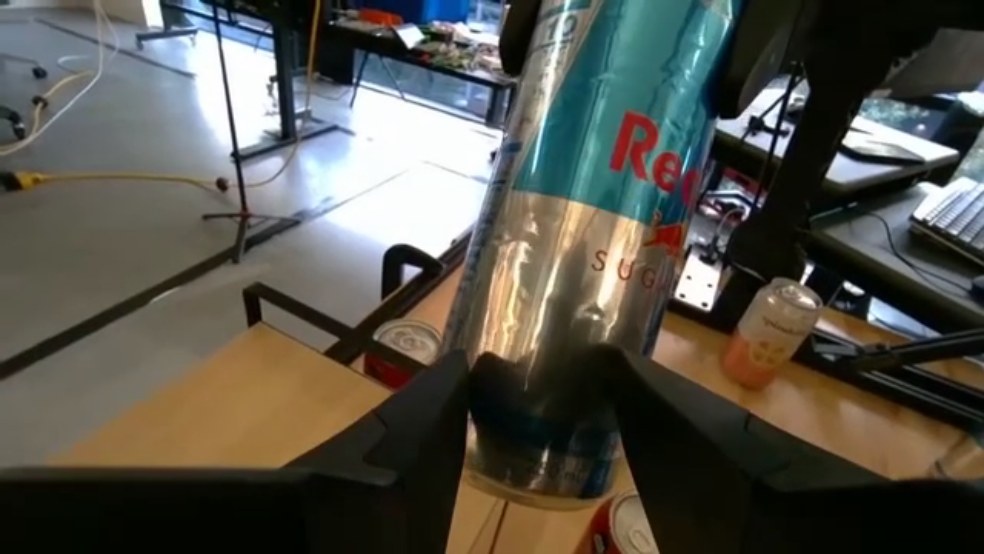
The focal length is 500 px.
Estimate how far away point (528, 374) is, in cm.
10.6
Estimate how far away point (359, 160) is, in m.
2.894
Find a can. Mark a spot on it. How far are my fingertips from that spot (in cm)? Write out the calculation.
Where the fingertips would meet: pixel (542, 369), depth ≈ 11.0 cm
Can: pixel (569, 276), depth ≈ 10.7 cm
Forward = object depth - fingertip depth = 10.7 - 11.0 = -0.3 cm
Right of the fingertips ≈ 0.6 cm
Down from the fingertips ≈ -2.0 cm
Straight-line distance = √(forward² + right² + down²) = √((-0.3)² + 0.6² + (-2.0)²) = 2.1 cm
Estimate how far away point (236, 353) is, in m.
0.312
